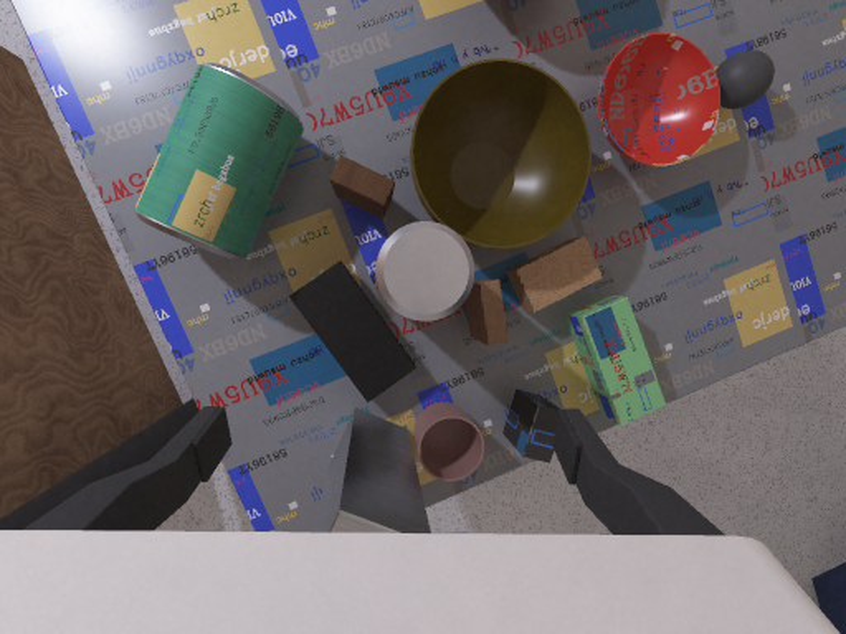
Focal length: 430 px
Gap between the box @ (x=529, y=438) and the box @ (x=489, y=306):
55 mm
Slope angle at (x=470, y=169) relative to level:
0°
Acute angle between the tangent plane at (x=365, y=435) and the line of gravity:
0°
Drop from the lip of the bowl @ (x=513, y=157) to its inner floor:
56 mm
